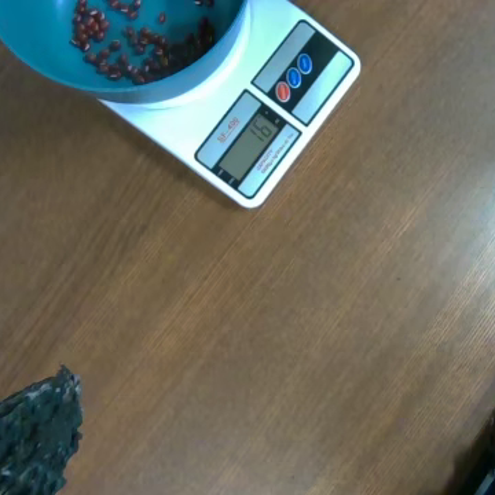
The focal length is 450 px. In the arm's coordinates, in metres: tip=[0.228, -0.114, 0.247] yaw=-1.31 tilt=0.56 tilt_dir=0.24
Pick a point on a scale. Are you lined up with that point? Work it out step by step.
Scale: at (237, 128)
Spot straight below the gripper: (289, 326)
Gap right in the picture ≈ -0.041 m
Gap up in the picture ≈ 0.152 m
Picture right, in the arm's axes = (cos(yaw), sin(yaw)) = (cos(-1.31), sin(-1.31)) = (0.258, -0.966)
Picture up, in the arm's axes = (-sin(yaw), cos(yaw)) = (0.966, 0.258)
Move = gap right × picture right + gap up × picture up = -0.041 × (0.258, -0.966) + 0.152 × (0.966, 0.258) = (0.136, 0.079) m
New position = tip + move = (0.228, -0.114) + (0.136, 0.079) = (0.364, -0.035) m
Distance to move = √(0.136² + 0.079²) = 0.157 m
Lined up (within 0.02 m)? 0.157 ≥ 0.02, so no
